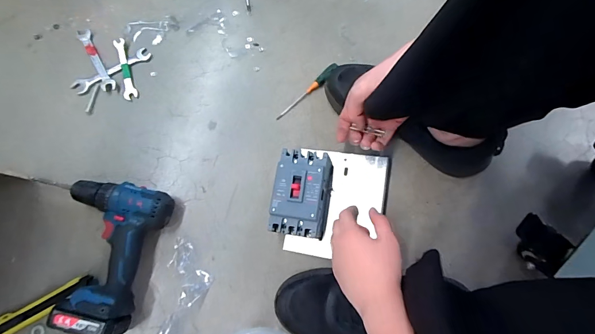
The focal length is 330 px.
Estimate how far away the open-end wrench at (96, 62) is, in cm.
59.4
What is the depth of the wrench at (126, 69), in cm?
59.1
